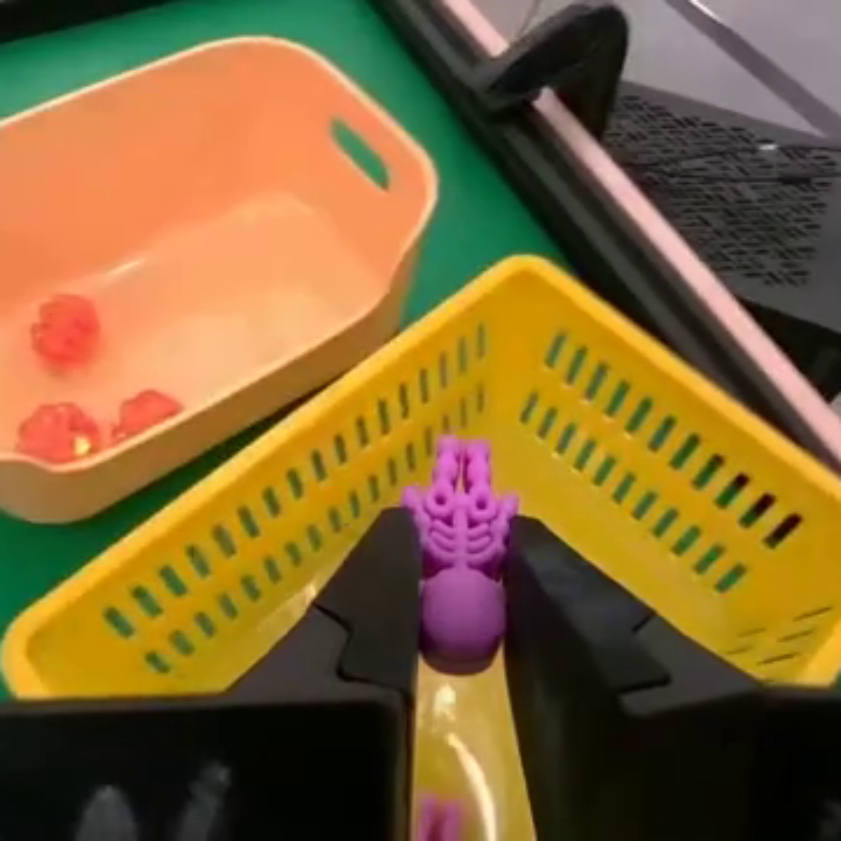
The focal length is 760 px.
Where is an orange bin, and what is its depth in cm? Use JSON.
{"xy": [113, 223], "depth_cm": 25.4}
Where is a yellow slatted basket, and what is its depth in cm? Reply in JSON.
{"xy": [685, 501], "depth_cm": 19.7}
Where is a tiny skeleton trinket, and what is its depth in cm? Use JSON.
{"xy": [456, 543], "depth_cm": 10.0}
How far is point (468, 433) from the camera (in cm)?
22.7
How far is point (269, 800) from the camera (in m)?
0.04
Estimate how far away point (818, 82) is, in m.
1.66
